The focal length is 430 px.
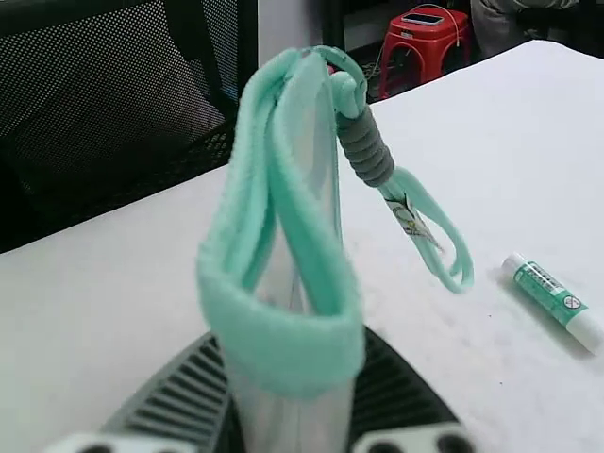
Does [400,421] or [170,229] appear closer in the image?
[400,421]

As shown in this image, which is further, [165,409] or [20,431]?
[20,431]

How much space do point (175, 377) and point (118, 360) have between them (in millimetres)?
239

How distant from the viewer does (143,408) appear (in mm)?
85

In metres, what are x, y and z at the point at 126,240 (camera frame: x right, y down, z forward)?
(-0.159, 0.016, 0.387)

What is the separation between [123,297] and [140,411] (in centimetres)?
27.9

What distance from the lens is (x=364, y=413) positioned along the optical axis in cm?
9.1

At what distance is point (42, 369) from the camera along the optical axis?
1.007 feet

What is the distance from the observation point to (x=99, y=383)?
290 mm

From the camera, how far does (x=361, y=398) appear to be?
9.5 cm

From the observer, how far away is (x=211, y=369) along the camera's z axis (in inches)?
3.76

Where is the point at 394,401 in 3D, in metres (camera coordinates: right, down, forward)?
(0.020, 0.039, 0.093)

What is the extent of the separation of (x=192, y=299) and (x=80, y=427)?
4.15 inches

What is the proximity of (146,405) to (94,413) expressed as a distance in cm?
23.2

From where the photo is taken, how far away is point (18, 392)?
0.30m

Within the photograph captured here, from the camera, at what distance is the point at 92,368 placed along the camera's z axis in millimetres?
299

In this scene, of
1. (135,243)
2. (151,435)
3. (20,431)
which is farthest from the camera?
(135,243)
